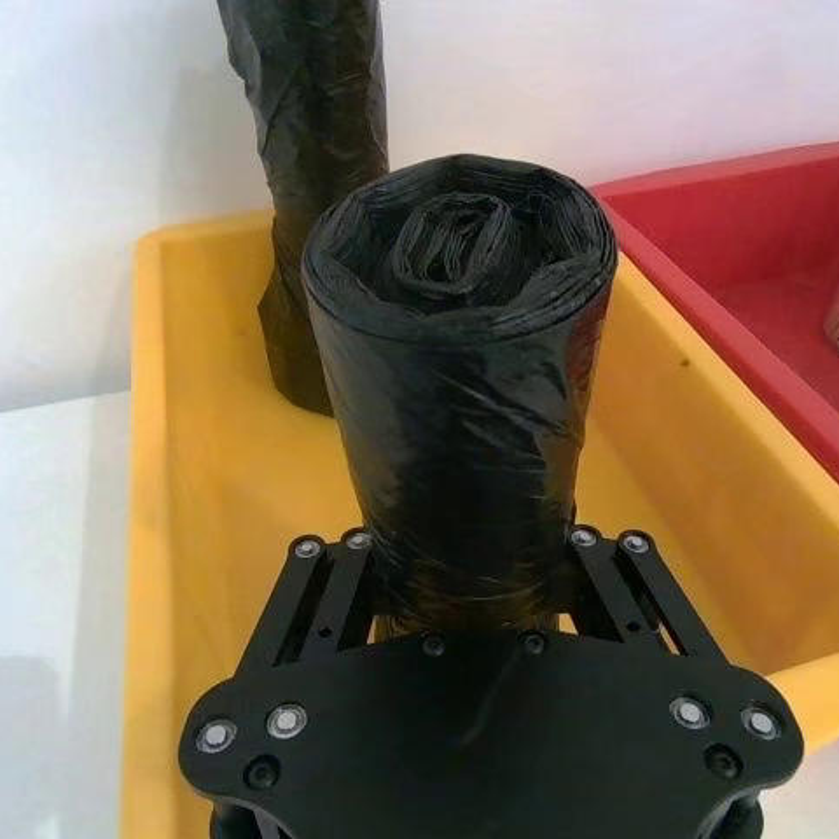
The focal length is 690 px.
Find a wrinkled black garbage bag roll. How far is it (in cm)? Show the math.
Pixel: (458, 275)
Edge pixels: (332, 399), (589, 386)
Size in pixels = √((589 - 332)² + (399 - 386)²) = 257 px
Physical size ≈ 4.0 cm
Depth = focal length × physical size / size in pixels = 690 × 4.0 / 257 = 10.7 cm
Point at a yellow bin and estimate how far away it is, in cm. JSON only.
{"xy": [813, 602], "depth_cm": 18.7}
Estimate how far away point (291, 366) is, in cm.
28.6
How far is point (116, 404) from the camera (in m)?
0.30
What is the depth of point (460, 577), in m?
0.13
